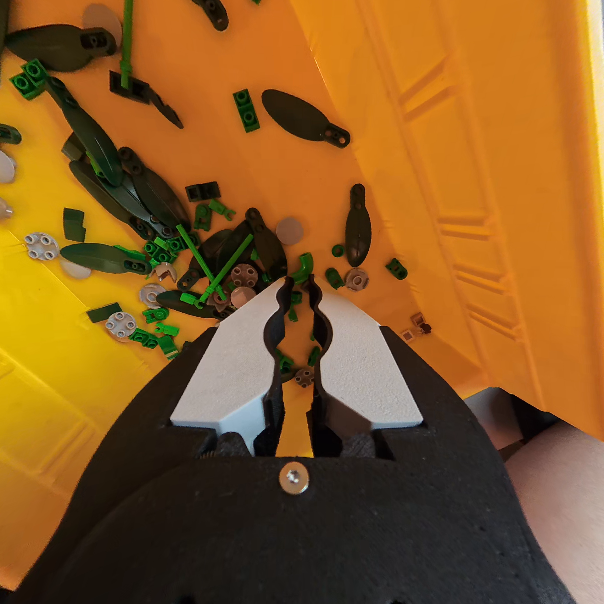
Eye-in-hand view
**Question:** How far is point (307, 370) beyond the bright yellow-orange bin near (457, 163) as seen from the camera?
**Answer:** Approximately 4.0 inches.

**Question:** Compare point (238, 464) with point (600, 598): which one is closer to the camera?
**Answer:** Point (238, 464).

**Question:** What's the range from the camera to point (11, 325)?
**Answer:** Approximately 4.7 inches.

**Question:** camera-to-point (36, 128) minus camera-to-point (352, 25)?
**Answer:** Approximately 1.3 inches.

**Question:** Would you say point (130, 148) lies more than 7 inches from where the camera is? Reply YES or NO.
**Answer:** NO.

**Question:** Find the real distance, not the image one, between point (238, 464) and the bright yellow-orange bin near (457, 163).
**Answer:** Approximately 4.2 inches.

